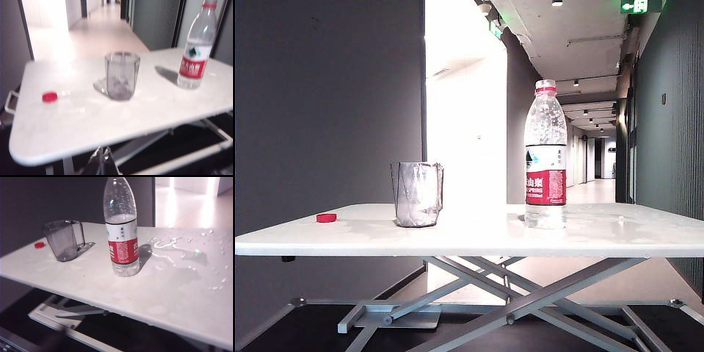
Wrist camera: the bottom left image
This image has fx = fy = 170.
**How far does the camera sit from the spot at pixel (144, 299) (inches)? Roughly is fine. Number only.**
13

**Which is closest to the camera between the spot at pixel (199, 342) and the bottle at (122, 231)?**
spot at pixel (199, 342)

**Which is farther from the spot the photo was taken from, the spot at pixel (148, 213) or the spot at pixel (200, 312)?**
spot at pixel (148, 213)

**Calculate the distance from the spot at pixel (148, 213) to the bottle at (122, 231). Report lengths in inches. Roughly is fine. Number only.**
96

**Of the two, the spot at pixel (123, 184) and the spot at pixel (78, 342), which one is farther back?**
spot at pixel (78, 342)

